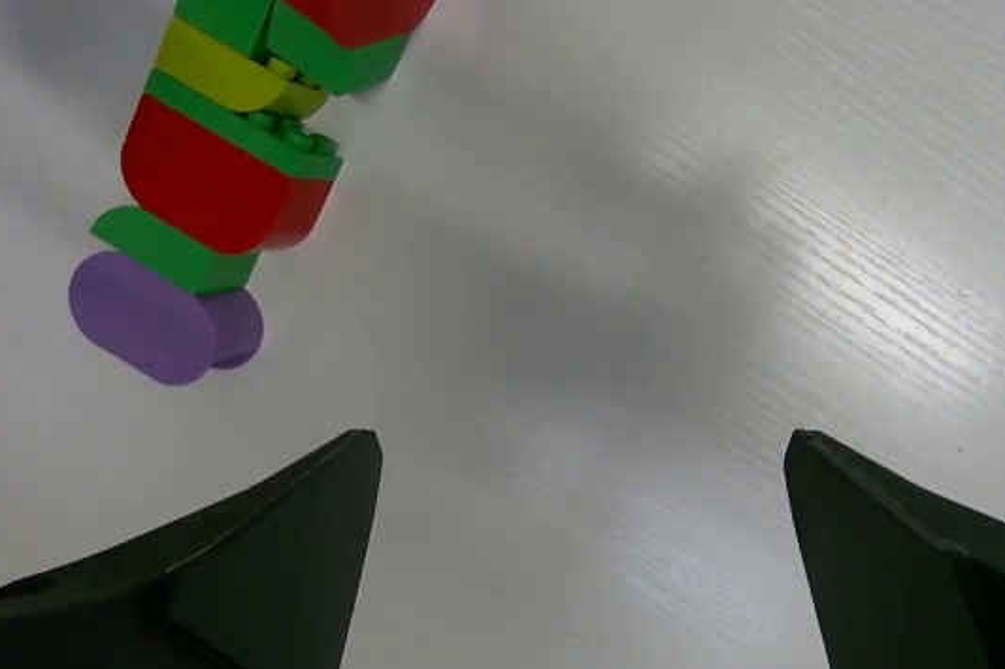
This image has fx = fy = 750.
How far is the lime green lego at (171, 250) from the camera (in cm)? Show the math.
Actual size ≈ 1.8 cm
Opposite edges: (162, 275), (179, 231)
Apparent size = √((179 - 162)² + (275 - 231)²) = 47 px
Depth = focal length × actual size / apparent size = 750 × 1.8 / 47 = 28.7 cm
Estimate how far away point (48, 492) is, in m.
0.333
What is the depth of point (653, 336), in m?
0.280
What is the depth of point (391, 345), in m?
0.296
